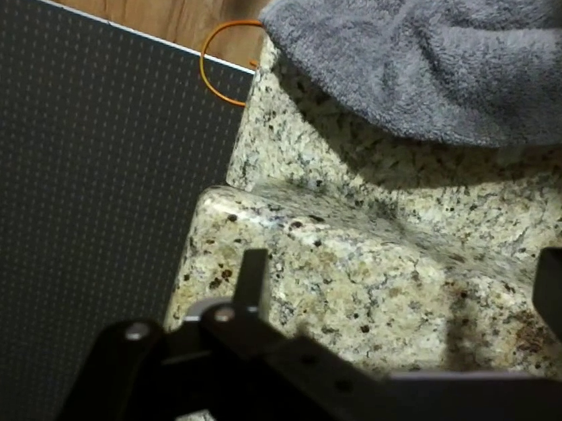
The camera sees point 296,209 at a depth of 0.331 metres.
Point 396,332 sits 0.330 metres from the camera.
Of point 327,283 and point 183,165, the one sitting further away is point 183,165.
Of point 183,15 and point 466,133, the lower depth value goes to point 466,133.
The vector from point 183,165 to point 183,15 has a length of 0.372 metres.
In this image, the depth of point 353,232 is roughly 0.327 metres.
